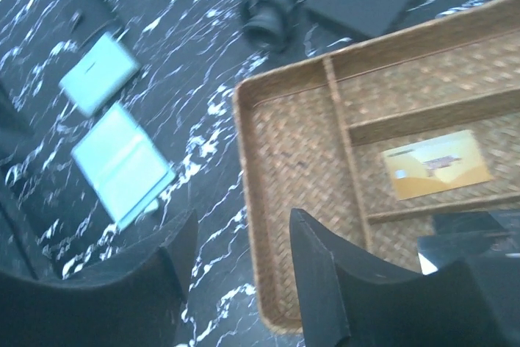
is the tan-orange credit card thinner than 1.6 inches across
a) No b) Yes
a)
please estimate depth for the tan-orange credit card
a) 12.4 inches b) 34.8 inches c) 17.5 inches d) 24.7 inches
a)
